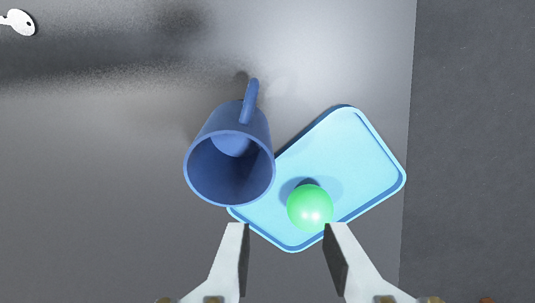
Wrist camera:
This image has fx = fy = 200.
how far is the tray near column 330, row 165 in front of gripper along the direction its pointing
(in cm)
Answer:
18.9
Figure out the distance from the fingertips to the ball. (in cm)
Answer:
16.1
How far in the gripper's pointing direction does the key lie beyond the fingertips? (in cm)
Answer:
14.2
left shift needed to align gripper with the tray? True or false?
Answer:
False.
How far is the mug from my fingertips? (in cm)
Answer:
18.7
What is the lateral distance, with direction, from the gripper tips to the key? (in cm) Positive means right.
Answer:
-25.2
